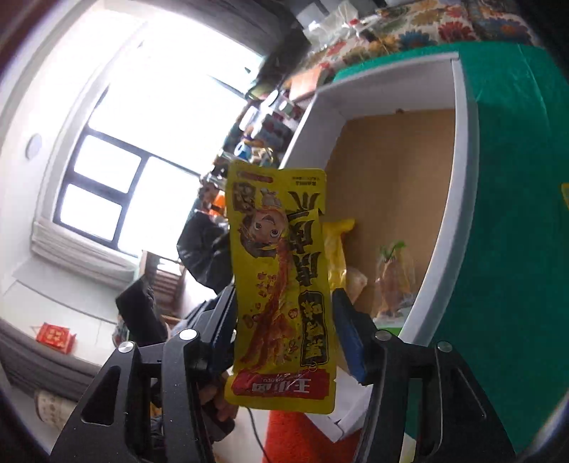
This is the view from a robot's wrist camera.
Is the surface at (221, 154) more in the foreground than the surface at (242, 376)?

nope

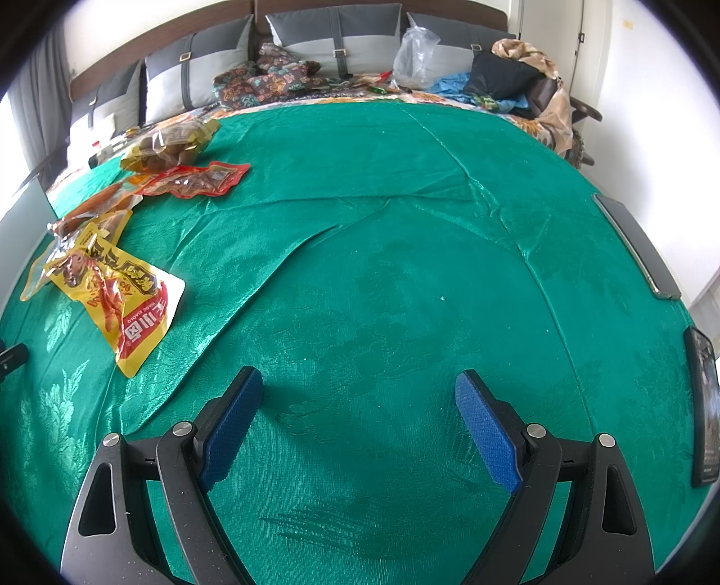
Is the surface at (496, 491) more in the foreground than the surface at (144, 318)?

yep

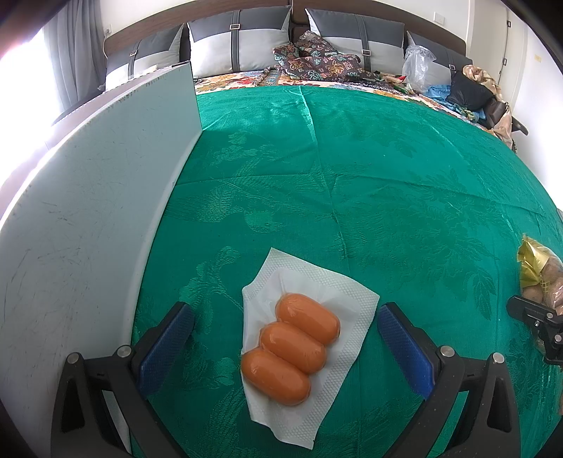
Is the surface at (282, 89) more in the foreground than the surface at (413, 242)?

nope

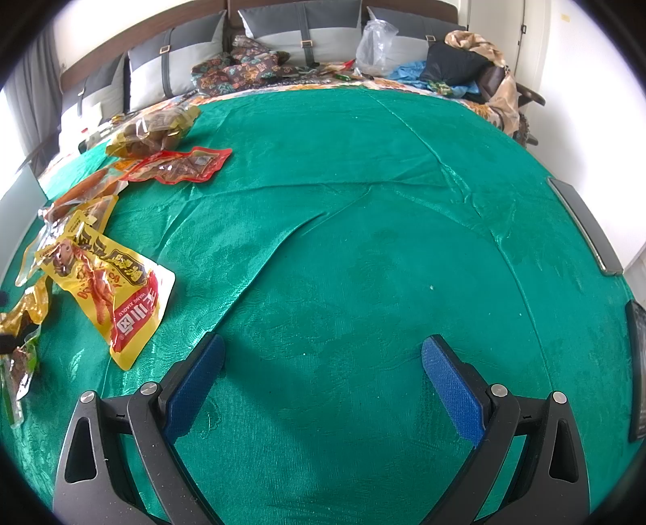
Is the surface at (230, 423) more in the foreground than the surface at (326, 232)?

yep

